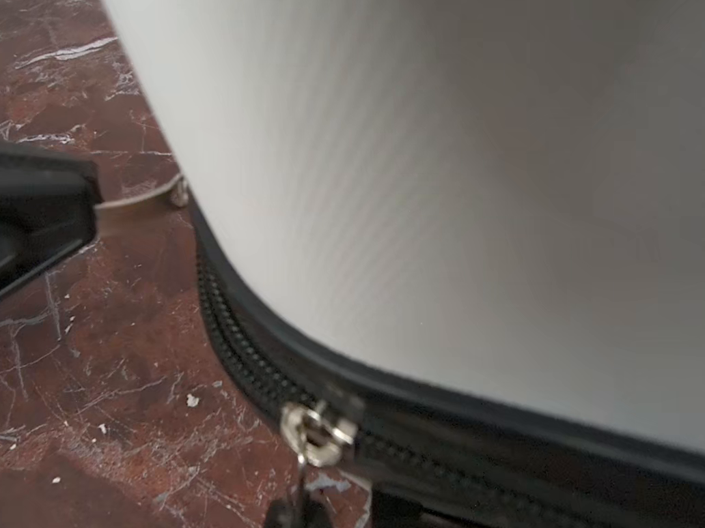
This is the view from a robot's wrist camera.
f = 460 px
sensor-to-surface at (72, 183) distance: 79 millimeters.
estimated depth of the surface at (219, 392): 199 millimeters.
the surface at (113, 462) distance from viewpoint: 187 millimeters.
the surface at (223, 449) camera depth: 186 millimeters.
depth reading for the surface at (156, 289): 233 millimeters.
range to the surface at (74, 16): 418 millimeters.
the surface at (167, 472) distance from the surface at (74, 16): 435 millimeters.
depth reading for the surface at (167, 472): 183 millimeters.
